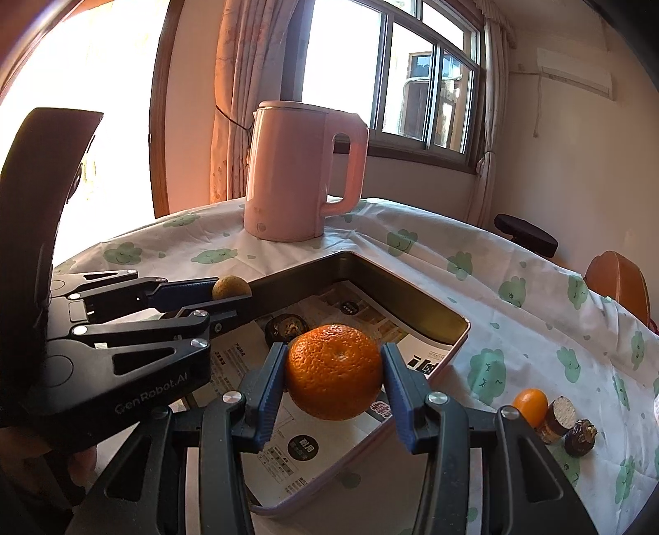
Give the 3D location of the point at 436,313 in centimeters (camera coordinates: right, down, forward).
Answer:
(9.0, 2.6, 20.6)

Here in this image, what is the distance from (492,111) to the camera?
142.2 cm

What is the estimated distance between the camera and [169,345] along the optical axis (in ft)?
0.259

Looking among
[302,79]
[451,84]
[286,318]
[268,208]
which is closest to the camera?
[286,318]

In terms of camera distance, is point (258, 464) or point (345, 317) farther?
point (345, 317)

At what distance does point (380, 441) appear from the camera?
5.08 inches

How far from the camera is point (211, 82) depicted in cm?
63.8

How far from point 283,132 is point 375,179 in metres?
1.173

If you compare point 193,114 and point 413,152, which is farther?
point 413,152

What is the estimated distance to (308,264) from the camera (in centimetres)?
23.3

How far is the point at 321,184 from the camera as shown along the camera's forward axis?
1.198ft

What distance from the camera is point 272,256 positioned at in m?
0.336

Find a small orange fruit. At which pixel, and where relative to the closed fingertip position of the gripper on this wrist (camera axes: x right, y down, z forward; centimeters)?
(530, 405), offset (15.1, 5.7, 0.2)

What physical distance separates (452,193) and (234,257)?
1.982m

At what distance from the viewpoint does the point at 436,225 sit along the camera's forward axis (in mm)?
371

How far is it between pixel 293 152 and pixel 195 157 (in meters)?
0.731

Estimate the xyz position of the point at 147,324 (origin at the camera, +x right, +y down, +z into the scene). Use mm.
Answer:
(-77, 17, 84)

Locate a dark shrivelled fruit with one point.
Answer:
(581, 438)

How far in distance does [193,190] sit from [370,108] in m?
1.054
